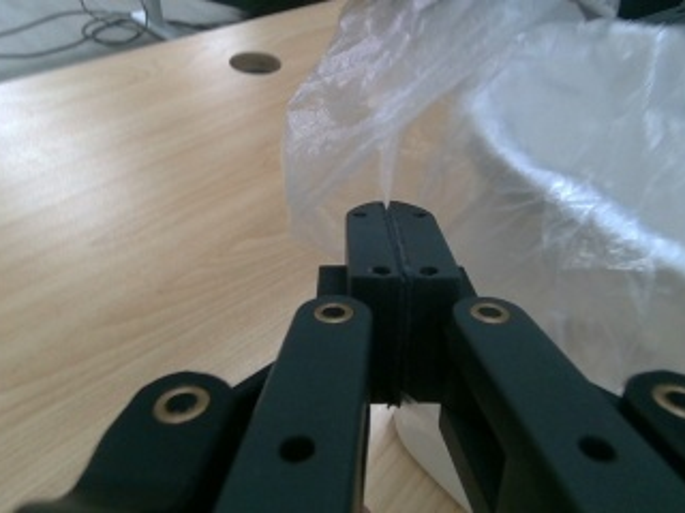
whats closer to the camera the bin near 429,443 or the spot at 242,92
Answer in JSON.

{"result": "bin near 429,443"}

